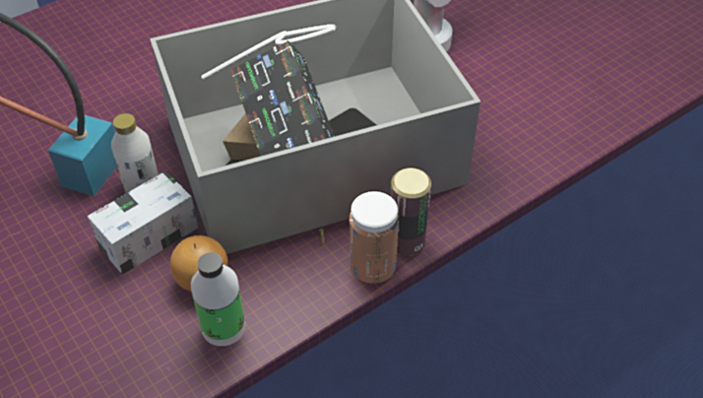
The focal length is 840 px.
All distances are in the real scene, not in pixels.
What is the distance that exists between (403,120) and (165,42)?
0.393 metres

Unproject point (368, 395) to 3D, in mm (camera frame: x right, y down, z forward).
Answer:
(41, 472, 2016)

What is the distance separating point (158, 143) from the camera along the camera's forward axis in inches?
53.20

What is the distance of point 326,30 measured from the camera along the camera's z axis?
118.7 centimetres

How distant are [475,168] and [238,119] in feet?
1.292

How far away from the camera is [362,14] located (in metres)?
1.361

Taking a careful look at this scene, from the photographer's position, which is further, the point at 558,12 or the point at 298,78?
the point at 558,12

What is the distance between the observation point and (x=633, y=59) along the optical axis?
148.5cm

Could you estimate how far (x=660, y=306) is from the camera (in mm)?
2182

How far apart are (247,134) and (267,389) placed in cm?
93.2

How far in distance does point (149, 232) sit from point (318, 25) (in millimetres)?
436

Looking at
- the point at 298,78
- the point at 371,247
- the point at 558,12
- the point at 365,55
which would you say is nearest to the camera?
the point at 371,247

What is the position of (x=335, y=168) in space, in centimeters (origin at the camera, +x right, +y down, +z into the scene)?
(-2.2, -4.1, 115.6)

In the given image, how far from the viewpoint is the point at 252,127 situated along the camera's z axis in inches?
46.83

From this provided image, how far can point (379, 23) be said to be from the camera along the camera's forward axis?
4.552ft

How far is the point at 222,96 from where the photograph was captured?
1.378 meters

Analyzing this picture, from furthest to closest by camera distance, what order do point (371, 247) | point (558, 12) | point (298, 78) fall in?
point (558, 12)
point (298, 78)
point (371, 247)

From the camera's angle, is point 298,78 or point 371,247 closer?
point 371,247

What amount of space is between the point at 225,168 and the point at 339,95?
0.393 meters

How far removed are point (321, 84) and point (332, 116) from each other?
3.24 inches

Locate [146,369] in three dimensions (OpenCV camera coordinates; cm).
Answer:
(-26.5, 22.1, 108.1)

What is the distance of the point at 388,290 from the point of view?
3.821 feet
